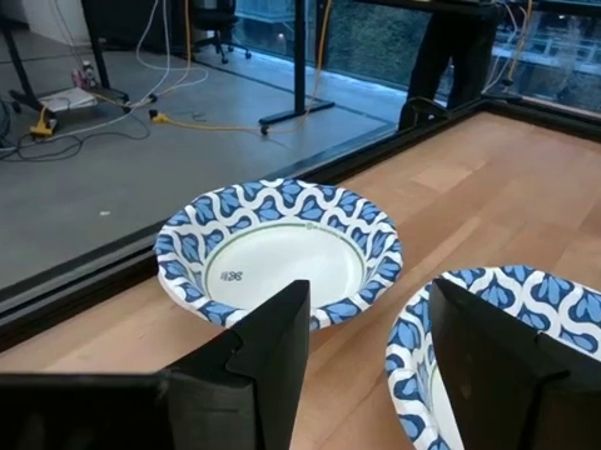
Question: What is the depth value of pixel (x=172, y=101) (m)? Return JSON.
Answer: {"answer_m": 3.188}

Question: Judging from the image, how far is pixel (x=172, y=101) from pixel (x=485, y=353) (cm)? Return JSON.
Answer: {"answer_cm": 341.5}

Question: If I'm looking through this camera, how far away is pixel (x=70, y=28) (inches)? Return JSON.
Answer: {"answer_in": 131.6}

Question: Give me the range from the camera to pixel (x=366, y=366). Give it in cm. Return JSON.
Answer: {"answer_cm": 25.5}

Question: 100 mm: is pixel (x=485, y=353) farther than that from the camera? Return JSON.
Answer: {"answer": false}

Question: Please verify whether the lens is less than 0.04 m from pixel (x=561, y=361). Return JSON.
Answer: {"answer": false}

